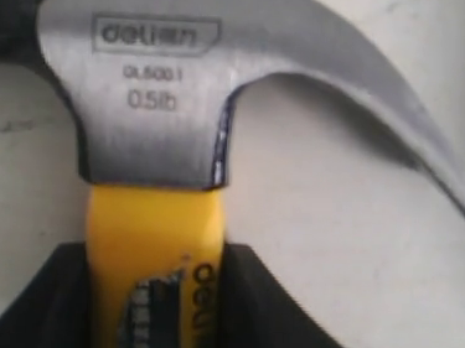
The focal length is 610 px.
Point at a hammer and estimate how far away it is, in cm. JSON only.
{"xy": [146, 43], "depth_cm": 8.8}
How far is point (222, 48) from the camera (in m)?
0.088
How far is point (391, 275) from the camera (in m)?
0.116
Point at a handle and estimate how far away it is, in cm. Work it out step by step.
Pixel: (155, 240)
Edge pixels: (92, 318), (216, 318)
Span in pixels = 216 − 92 = 124 px
Actual span ≈ 2.1 cm
Distance = focal length × actual span / span in pixels = 610 × 2.1 / 124 = 10.3 cm
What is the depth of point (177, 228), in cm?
9.7
